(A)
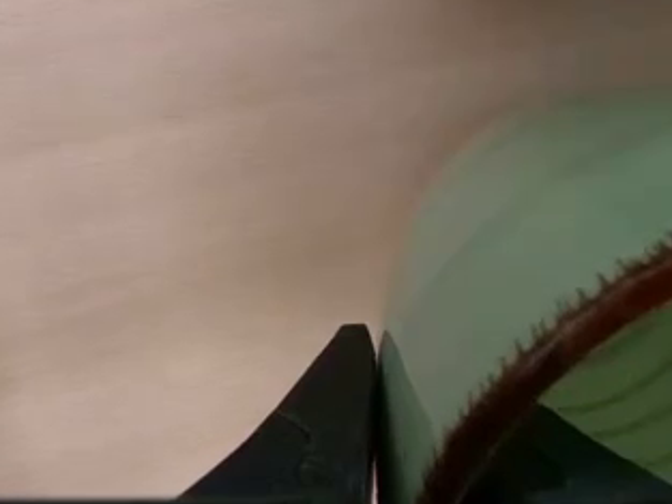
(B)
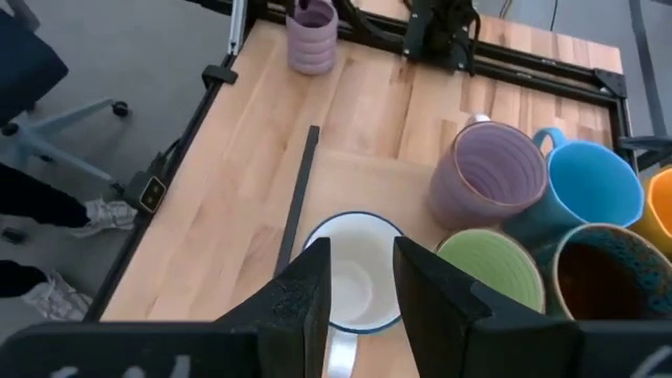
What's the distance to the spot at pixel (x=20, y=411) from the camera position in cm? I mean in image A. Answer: 16.4
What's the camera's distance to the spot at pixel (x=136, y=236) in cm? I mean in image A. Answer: 16.0
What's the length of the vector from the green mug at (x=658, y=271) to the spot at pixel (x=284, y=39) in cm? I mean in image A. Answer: 11.3
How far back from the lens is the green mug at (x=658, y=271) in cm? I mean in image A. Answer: 6.3
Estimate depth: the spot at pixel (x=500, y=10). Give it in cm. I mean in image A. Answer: 15.9
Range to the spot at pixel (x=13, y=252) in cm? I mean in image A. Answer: 15.8
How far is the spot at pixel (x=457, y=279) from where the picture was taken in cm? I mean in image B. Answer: 7.5
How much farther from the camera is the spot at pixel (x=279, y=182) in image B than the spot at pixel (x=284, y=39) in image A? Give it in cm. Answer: 38.2
